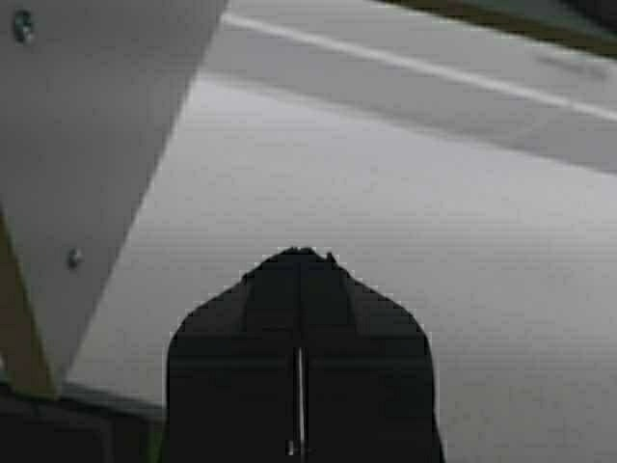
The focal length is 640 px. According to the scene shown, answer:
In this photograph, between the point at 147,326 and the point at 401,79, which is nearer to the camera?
the point at 147,326

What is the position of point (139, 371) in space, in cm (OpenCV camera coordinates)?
(-15.7, 11.1, 58.8)

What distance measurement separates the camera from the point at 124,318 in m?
0.623

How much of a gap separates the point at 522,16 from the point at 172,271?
0.410m

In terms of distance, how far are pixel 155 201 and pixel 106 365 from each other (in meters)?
0.220

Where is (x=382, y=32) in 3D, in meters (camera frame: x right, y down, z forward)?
(0.095, -0.290, 0.850)

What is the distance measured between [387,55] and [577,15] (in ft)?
1.305

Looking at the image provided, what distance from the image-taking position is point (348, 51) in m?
0.869

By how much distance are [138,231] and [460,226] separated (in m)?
0.392

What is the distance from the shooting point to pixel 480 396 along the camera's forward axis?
25.12 inches

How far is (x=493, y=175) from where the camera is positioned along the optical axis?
89.6 cm

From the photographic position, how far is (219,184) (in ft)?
2.540

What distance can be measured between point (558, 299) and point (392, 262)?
0.658 feet

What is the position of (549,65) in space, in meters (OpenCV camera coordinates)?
(0.318, -0.249, 0.857)

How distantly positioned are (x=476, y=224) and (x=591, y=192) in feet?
0.713

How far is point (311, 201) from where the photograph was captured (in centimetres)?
78.6

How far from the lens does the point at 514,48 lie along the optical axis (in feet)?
2.781

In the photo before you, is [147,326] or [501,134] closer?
[147,326]

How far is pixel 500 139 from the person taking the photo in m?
0.946

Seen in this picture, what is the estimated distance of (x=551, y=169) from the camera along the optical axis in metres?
0.934
